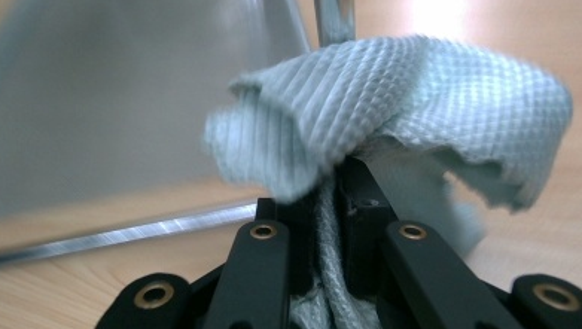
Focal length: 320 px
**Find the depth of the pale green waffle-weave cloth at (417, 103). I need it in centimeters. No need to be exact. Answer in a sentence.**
The pale green waffle-weave cloth at (417, 103) is at a depth of 9 cm.

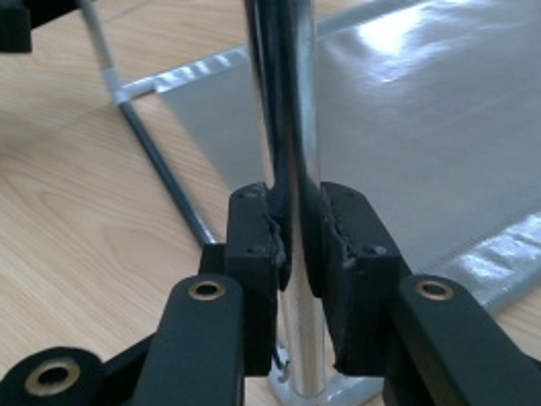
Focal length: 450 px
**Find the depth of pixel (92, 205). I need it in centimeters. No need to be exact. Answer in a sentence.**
Pixel (92, 205) is at a depth of 24 cm.

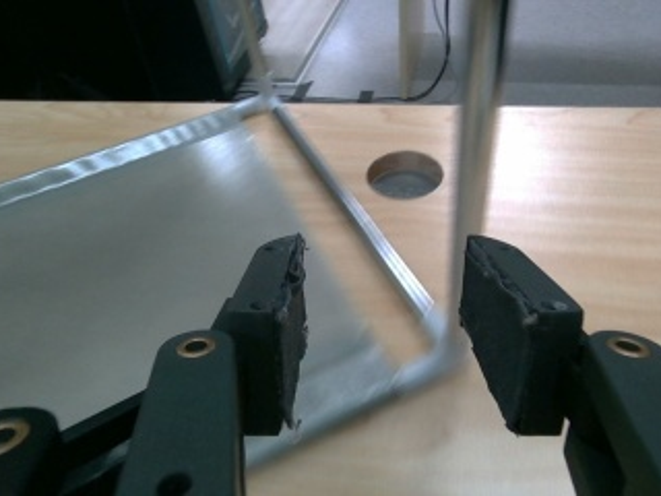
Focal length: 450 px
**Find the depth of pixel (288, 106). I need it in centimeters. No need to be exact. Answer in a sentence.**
Pixel (288, 106) is at a depth of 37 cm.

